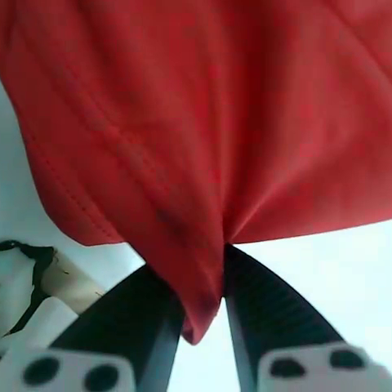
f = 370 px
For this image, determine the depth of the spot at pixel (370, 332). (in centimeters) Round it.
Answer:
About 15 cm.
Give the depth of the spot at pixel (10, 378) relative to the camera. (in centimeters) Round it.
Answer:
About 7 cm.
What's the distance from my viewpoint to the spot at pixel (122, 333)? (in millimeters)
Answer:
About 89 mm.
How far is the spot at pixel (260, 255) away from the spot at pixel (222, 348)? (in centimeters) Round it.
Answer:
About 5 cm.
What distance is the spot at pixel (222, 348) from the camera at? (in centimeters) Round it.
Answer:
About 17 cm.
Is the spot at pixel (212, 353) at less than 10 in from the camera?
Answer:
Yes.
